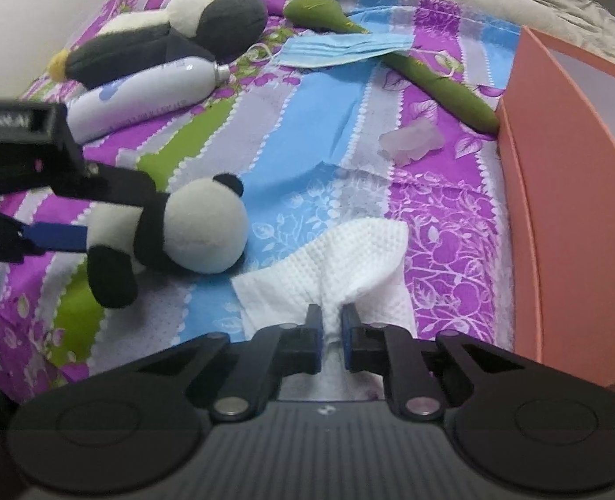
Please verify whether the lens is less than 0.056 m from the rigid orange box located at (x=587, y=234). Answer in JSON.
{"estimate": false}
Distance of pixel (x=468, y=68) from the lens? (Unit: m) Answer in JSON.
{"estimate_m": 0.365}
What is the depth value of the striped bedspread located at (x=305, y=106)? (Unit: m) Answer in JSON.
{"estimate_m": 0.313}
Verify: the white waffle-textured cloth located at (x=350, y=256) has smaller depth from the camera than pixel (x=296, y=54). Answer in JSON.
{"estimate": true}
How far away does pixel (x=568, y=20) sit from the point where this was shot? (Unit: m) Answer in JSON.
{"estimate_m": 0.450}
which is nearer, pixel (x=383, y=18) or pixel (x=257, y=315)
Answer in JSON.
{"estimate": "pixel (x=257, y=315)"}
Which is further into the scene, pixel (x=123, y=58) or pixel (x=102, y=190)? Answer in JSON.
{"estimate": "pixel (x=123, y=58)"}
